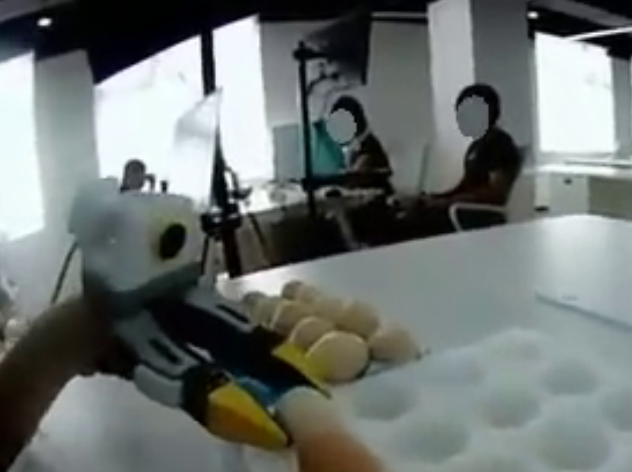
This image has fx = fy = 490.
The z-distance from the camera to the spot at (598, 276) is 59.6 cm.
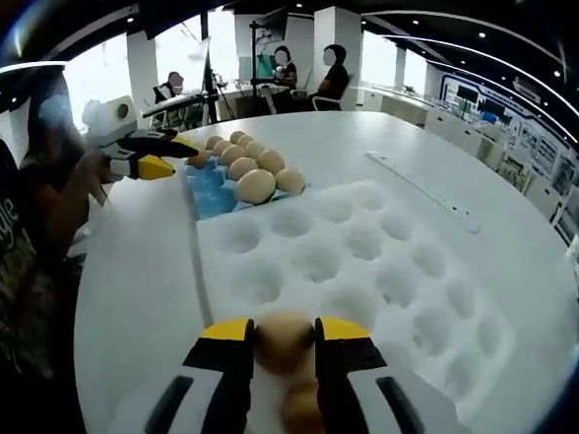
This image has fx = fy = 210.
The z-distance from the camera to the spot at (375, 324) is 12.8 cm.
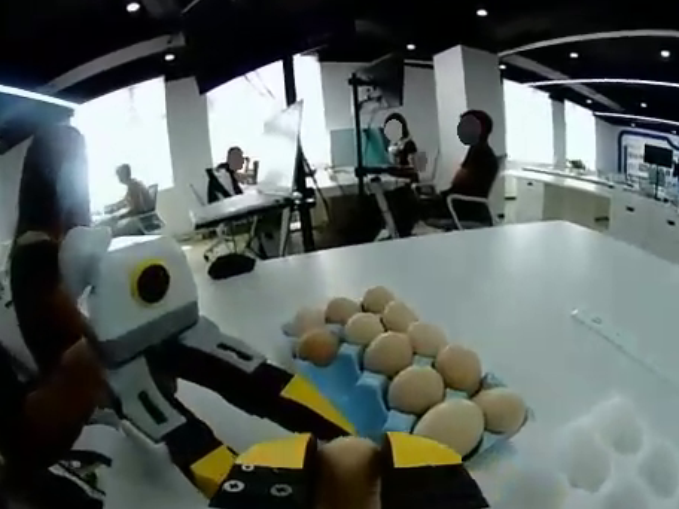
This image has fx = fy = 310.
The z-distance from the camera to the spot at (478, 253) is 62.3 cm.
